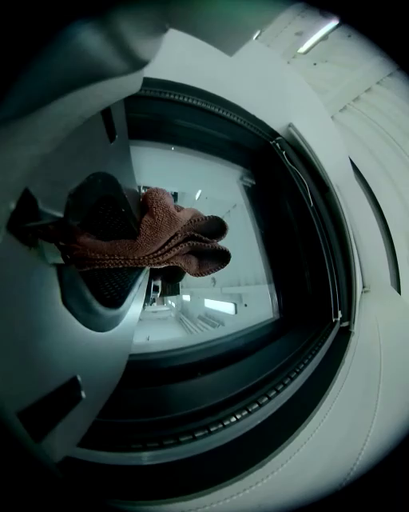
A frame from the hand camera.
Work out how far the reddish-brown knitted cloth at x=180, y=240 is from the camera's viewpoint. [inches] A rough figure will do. That's 4 in.
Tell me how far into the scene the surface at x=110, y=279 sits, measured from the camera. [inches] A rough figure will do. About 3 in.
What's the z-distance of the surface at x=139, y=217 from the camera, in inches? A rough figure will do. Estimated at 3 in.
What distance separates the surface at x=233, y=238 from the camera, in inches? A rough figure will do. It's roughly 93 in from the lens.
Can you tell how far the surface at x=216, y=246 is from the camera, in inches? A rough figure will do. Somewhere near 4 in.
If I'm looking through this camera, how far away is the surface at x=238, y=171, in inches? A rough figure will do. I'd say 21 in.
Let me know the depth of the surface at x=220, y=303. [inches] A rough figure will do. It's about 84 in away.
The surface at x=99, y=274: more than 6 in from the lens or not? No
